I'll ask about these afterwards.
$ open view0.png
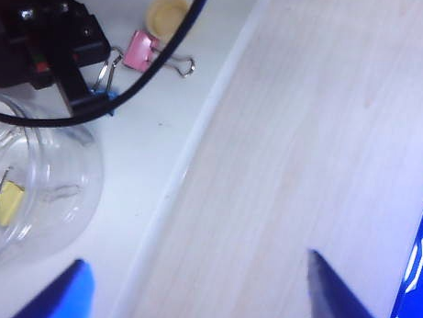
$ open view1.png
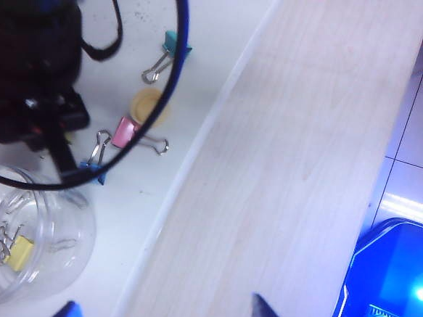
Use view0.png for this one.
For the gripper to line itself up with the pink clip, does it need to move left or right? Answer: left
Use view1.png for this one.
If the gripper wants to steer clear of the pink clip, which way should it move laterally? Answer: right
